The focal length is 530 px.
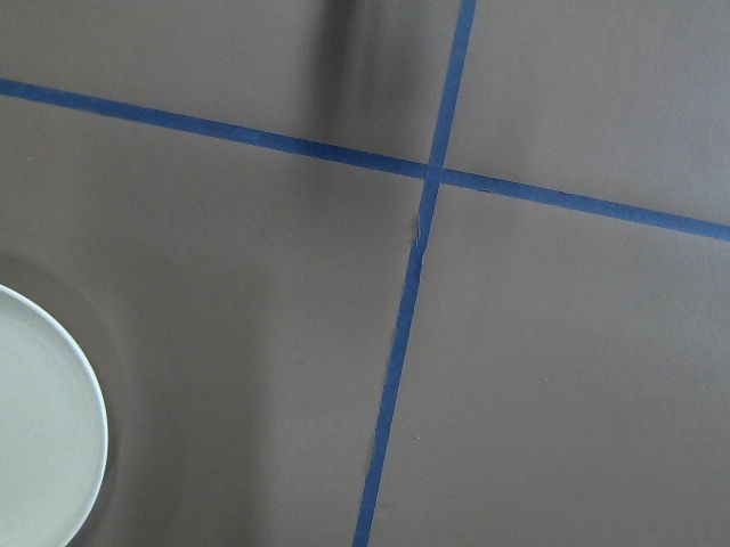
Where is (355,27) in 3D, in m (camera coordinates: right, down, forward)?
(-0.007, -0.156, 0.337)

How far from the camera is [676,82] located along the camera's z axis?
1.151 ft

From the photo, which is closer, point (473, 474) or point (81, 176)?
point (81, 176)

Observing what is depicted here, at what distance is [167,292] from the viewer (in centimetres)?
34.4

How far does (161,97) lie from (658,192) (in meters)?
0.333

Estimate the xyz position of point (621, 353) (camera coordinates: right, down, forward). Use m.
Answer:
(0.175, 0.056, 0.362)

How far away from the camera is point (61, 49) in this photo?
32.9 centimetres

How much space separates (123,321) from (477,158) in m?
0.255

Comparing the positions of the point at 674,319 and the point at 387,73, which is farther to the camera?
the point at 674,319

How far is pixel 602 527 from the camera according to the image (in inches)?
14.58

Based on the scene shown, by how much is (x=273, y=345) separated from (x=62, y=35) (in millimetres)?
236

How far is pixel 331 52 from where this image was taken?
1.109ft

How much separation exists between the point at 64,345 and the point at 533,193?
316 millimetres

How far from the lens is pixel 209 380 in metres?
0.349

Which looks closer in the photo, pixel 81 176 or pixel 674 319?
pixel 81 176

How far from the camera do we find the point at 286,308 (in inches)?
13.71

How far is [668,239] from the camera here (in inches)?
14.11

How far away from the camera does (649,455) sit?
1.209 ft

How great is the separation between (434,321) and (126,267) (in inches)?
8.05

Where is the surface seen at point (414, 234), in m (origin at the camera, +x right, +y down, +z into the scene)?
(0.032, -0.025, 0.349)

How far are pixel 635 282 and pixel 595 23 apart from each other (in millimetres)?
174
